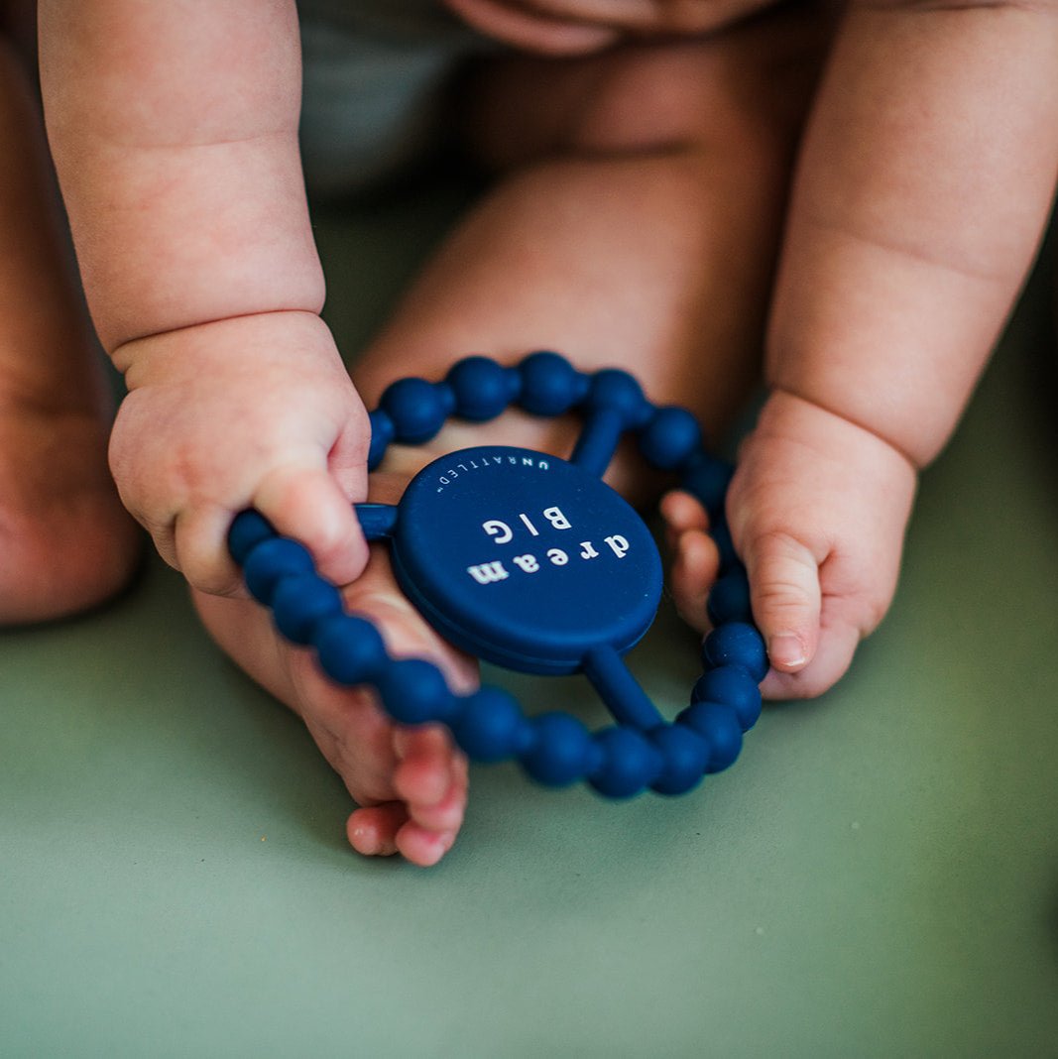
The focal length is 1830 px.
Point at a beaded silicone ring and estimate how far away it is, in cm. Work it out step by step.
Pixel: (533, 580)
Edges: (369, 466), (754, 720)
Size in the image = √((754 − 369)² + (720 − 466)²) = 461 px
Real size ≈ 8.7 cm
Depth = focal length × real size ÷ size in the image = 1830 × 8.7 ÷ 461 = 34.5 cm
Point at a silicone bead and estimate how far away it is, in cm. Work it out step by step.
Pixel: (415, 691)
Edges: (383, 672), (450, 713)
Size in the image = √((450 − 383)² + (713 − 672)²) = 79 px
Real size ≈ 1.3 cm
Depth = focal length × real size ÷ size in the image = 1830 × 1.3 ÷ 79 = 30.1 cm
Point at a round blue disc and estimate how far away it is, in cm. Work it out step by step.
Pixel: (526, 558)
Edges: (399, 508), (656, 609)
Size in the image = √((656 − 399)² + (609 − 508)²) = 276 px
Real size ≈ 5.3 cm
Depth = focal length × real size ÷ size in the image = 1830 × 5.3 ÷ 276 = 35.1 cm
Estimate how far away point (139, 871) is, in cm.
33.4
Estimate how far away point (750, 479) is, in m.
0.39
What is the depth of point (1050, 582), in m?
0.41
